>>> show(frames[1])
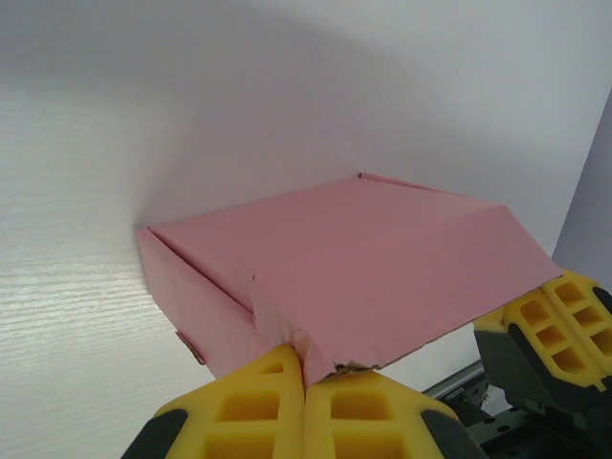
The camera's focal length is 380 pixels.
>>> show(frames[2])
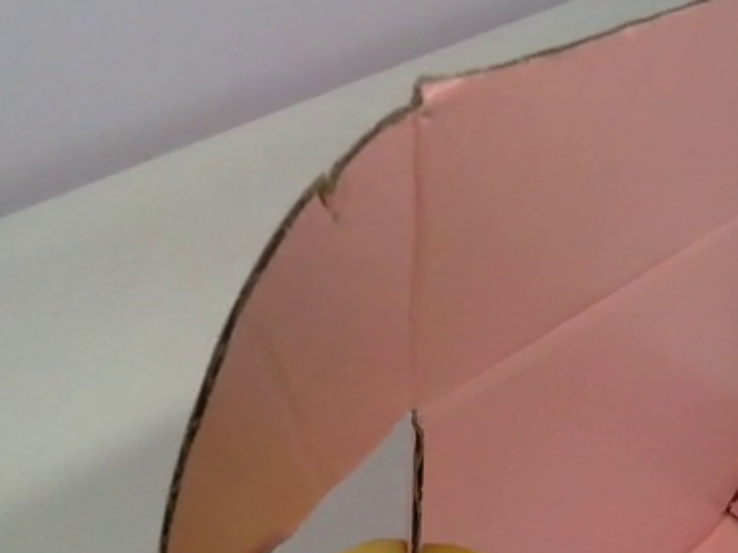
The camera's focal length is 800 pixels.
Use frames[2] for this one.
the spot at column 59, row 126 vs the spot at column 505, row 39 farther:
The spot at column 505, row 39
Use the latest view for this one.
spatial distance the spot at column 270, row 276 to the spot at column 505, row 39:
0.547 m
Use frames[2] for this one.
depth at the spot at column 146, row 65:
0.494 m
